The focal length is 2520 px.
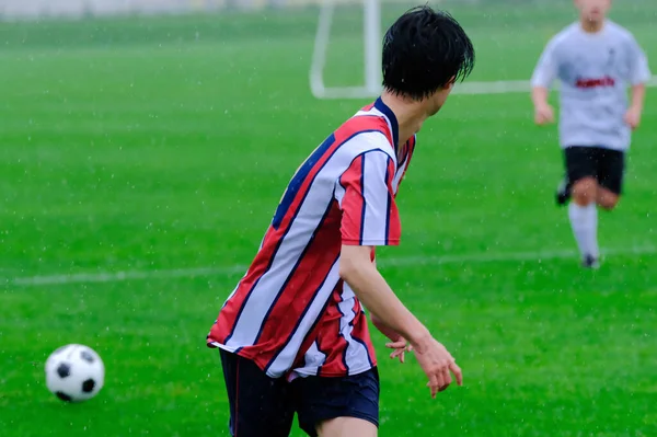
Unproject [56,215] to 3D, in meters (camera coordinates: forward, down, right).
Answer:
(24.31, -0.03, -2.62)

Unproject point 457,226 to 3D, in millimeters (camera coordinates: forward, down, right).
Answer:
(22469, 68, 1145)

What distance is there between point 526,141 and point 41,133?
7897 millimetres

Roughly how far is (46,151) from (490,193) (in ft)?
32.4

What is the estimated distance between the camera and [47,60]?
73.2 m

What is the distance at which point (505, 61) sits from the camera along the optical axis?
208ft

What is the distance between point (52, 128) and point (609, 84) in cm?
2213

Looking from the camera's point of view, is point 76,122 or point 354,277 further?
point 76,122

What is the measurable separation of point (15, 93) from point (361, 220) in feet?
154

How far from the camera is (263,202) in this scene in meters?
25.7

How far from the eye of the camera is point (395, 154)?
24.5 ft

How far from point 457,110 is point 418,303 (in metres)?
28.6

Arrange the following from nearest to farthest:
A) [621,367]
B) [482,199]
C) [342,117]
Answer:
[621,367] < [482,199] < [342,117]

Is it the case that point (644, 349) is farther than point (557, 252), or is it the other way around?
point (557, 252)

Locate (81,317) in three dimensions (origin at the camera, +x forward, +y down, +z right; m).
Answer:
(15.95, 0.62, -1.56)

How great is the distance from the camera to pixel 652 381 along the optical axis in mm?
12883

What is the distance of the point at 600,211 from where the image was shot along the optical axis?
23531 millimetres

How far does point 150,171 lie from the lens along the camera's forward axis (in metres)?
30.7

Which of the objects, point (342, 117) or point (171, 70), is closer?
point (342, 117)

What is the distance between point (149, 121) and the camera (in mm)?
42312

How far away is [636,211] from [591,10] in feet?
17.0

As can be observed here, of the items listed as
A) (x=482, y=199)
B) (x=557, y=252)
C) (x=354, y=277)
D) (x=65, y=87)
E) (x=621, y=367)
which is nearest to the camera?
(x=354, y=277)

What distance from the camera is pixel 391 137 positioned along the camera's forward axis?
7246 millimetres
